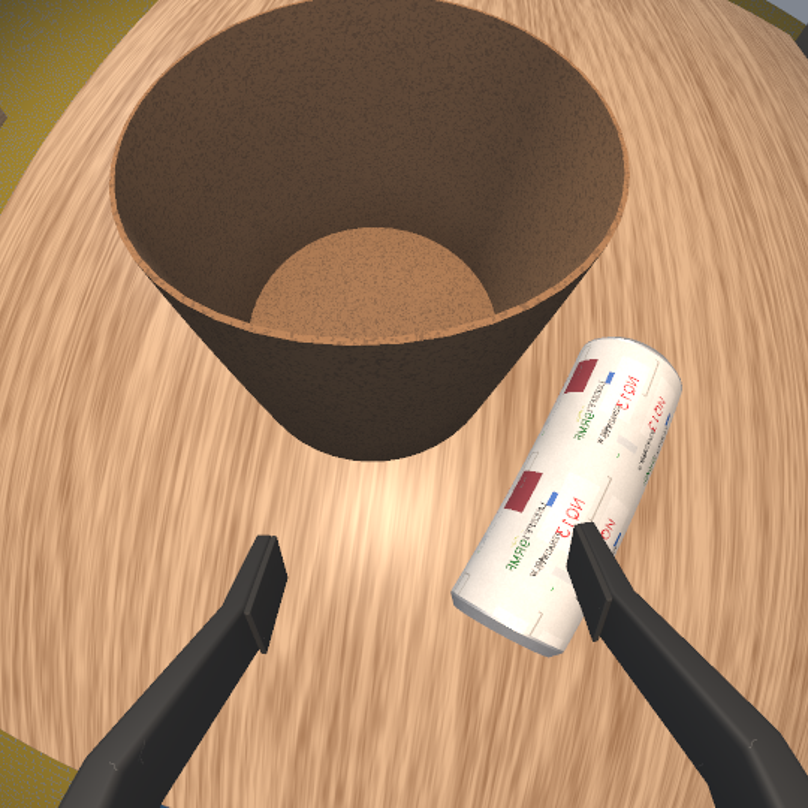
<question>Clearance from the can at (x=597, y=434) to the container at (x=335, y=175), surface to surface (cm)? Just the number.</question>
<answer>3</answer>
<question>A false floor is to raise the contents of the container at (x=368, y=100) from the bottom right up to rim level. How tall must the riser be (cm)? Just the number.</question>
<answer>14</answer>
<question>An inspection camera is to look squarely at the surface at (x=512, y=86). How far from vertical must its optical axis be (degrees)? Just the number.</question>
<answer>90</answer>
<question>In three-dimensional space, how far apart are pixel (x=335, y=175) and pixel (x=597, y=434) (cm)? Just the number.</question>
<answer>16</answer>
